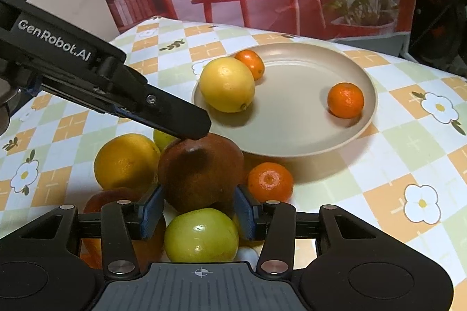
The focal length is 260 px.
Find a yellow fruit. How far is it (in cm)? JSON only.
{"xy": [126, 162], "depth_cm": 20.1}
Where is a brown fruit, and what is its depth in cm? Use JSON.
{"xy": [199, 174], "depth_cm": 14.3}
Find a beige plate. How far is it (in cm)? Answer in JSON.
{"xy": [289, 121], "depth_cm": 24.9}
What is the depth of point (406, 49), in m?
0.903
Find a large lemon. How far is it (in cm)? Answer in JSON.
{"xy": [227, 83], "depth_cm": 24.5}
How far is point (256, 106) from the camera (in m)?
0.275
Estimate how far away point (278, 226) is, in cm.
7.8
